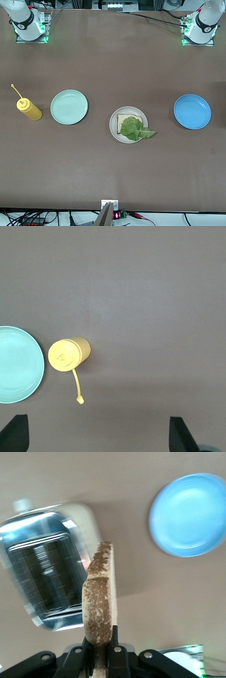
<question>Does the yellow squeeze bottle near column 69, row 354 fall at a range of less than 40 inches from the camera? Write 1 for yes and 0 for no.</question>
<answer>1</answer>
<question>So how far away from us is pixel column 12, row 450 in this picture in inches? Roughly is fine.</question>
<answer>About 5 inches</answer>
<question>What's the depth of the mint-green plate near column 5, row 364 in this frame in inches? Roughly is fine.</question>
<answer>About 25 inches</answer>
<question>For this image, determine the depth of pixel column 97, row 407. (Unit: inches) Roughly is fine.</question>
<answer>About 25 inches</answer>
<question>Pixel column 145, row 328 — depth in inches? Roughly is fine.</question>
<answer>About 25 inches</answer>
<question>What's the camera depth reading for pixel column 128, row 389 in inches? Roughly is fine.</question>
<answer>About 25 inches</answer>
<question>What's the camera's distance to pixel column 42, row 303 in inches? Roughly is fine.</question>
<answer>About 25 inches</answer>
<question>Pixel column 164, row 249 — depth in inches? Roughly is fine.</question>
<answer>About 24 inches</answer>
